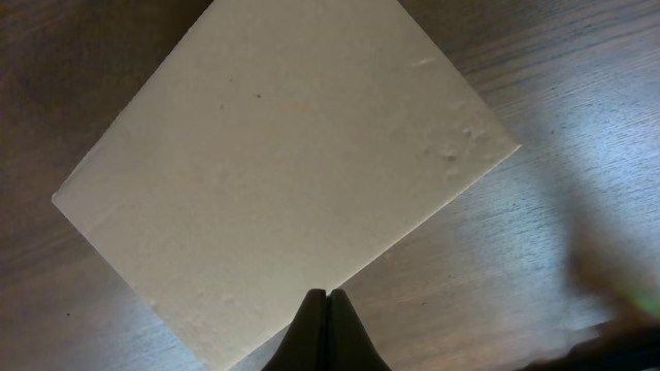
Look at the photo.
In camera coordinates, point column 208, row 129 has a depth of 158 mm.
From where the picture was taken, point column 546, row 282 is about 325 mm away.
Of point column 79, row 325 and point column 309, row 136, nearest the camera position is point column 309, row 136.
The distance between the lens and point column 250, row 285 is 170 mm.
